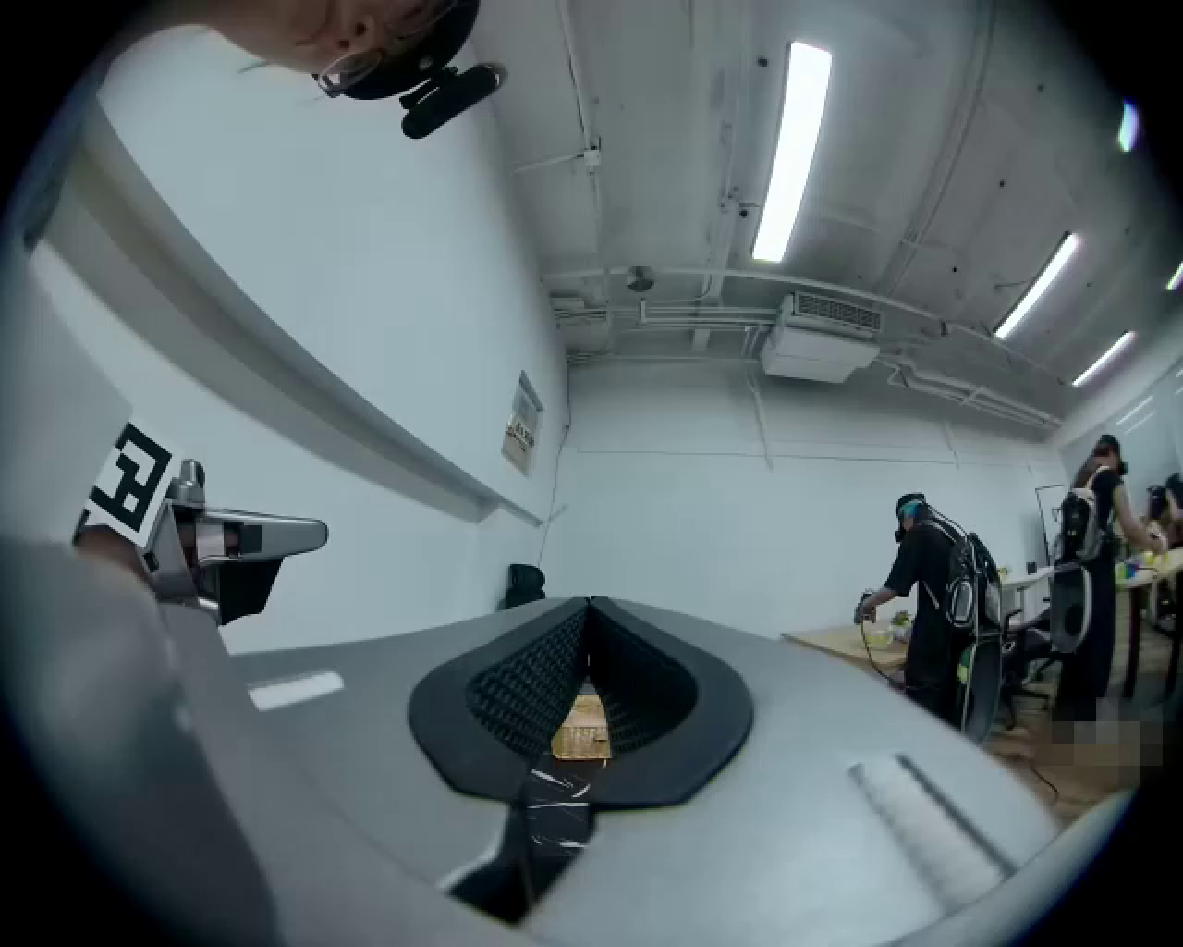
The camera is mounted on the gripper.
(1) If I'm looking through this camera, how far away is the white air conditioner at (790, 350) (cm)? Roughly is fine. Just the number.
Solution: 188
